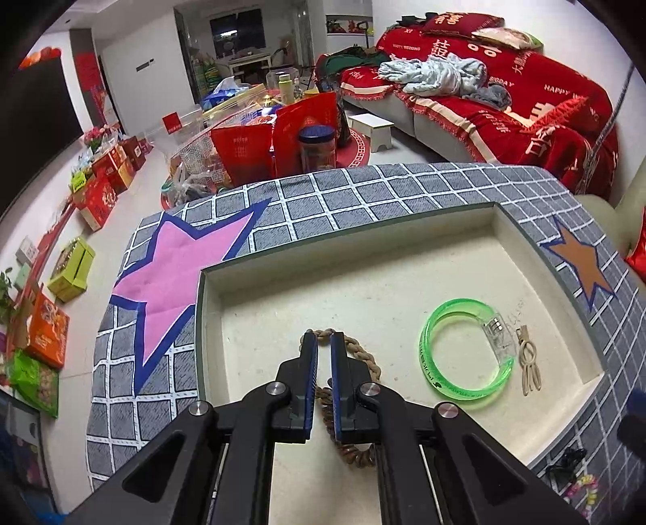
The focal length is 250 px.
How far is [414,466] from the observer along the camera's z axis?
0.05m

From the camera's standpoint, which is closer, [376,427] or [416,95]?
[376,427]

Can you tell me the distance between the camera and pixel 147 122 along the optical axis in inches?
107.93

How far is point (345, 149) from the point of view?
0.76m

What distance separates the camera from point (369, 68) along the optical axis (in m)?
1.61

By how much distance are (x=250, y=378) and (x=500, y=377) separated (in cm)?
17.7

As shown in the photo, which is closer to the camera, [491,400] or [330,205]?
[491,400]

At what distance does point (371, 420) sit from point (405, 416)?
1.1 centimetres

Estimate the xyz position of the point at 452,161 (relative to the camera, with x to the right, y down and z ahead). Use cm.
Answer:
(65.7, -59.3, 107.1)

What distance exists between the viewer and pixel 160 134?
0.51 m

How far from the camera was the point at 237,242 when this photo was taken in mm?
247

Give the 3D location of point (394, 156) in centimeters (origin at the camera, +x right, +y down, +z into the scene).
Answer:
(43.7, -75.8, 141.0)

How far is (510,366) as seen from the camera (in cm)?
13.2

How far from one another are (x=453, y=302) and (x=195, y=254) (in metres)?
0.25

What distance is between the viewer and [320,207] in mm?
271

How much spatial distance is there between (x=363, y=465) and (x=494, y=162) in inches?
43.47

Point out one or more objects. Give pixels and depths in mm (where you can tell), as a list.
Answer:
- cream tray (403,258): 210 mm
- beige hair clip (529,363): 136 mm
- pink star (174,275): 221 mm
- red-covered sofa (530,86)
- floor (129,208): 1398 mm
- jar (317,149): 555 mm

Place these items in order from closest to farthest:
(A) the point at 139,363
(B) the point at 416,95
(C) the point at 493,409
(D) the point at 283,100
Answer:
1. (C) the point at 493,409
2. (A) the point at 139,363
3. (D) the point at 283,100
4. (B) the point at 416,95
